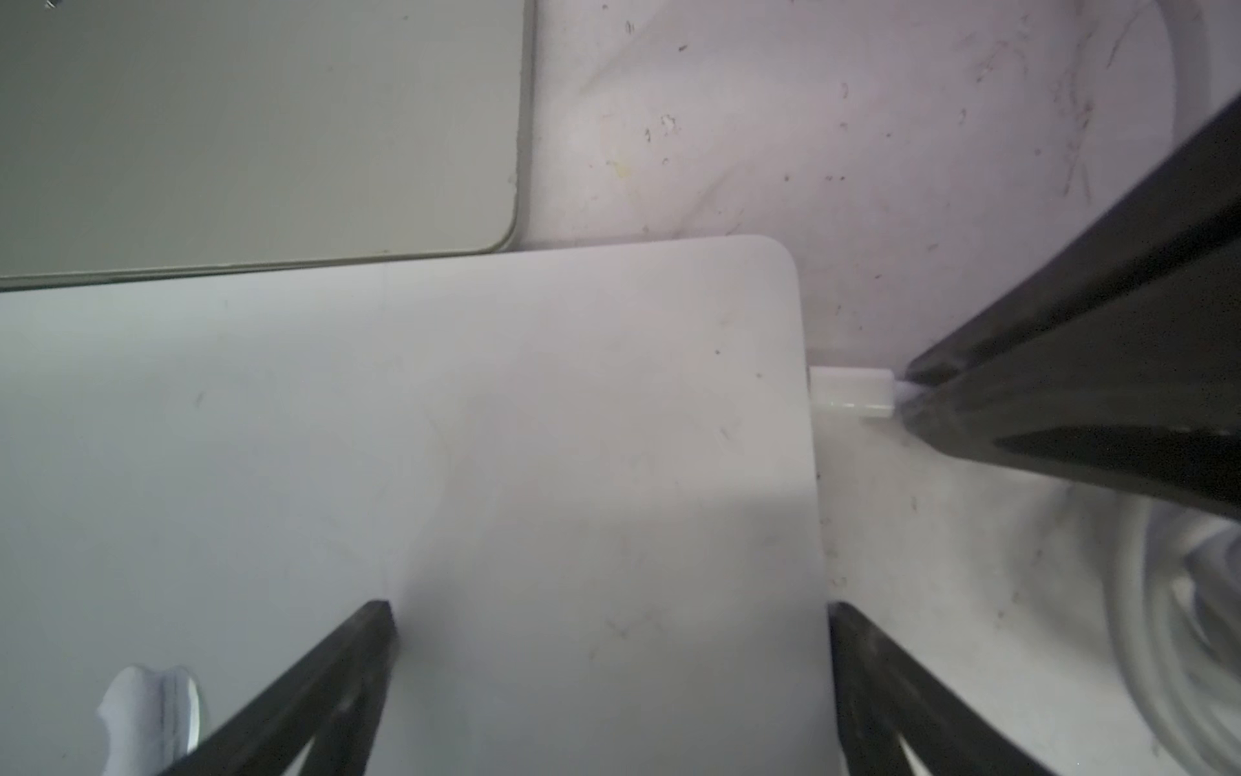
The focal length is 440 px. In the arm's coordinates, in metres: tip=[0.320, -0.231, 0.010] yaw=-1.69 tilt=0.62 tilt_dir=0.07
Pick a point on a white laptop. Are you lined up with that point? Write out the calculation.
White laptop: at (470, 436)
Going straight down, the gripper lands at: (614, 627)
Gap right in the picture ≈ -0.031 m
Gap up in the picture ≈ 0.040 m
Picture right, in the arm's axes = (cos(yaw), sin(yaw)) = (cos(-1.69), sin(-1.69)) = (-0.119, -0.993)
Picture up, in the arm's axes = (-sin(yaw), cos(yaw)) = (0.993, -0.119)
Move = gap right · picture right + gap up · picture up = -0.031 · (-0.119, -0.993) + 0.040 · (0.993, -0.119) = (0.043, 0.026) m
New position = tip + move = (0.320, -0.231) + (0.043, 0.026) = (0.363, -0.205) m
Length of the move = √(0.043² + 0.026²) = 0.050 m
Lined up (within 0.02 m)? 0.050 ≥ 0.02, so no
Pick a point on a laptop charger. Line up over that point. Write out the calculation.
Laptop charger: at (852, 392)
Going straight down, the gripper lands at: (614, 627)
Gap right in the picture ≈ 0.053 m
Gap up in the picture ≈ 0.048 m
Picture right, in the arm's axes = (cos(yaw), sin(yaw)) = (cos(-1.69), sin(-1.69)) = (-0.119, -0.993)
Picture up, in the arm's axes = (-sin(yaw), cos(yaw)) = (0.993, -0.119)
Move = gap right · picture right + gap up · picture up = 0.053 · (-0.119, -0.993) + 0.048 · (0.993, -0.119) = (0.041, -0.058) m
New position = tip + move = (0.320, -0.231) + (0.041, -0.058) = (0.361, -0.289) m
Length of the move = √(0.041² + (-0.058)²) = 0.071 m
Lined up to begin with (within 0.02 m)? 0.071 ≥ 0.02, so no
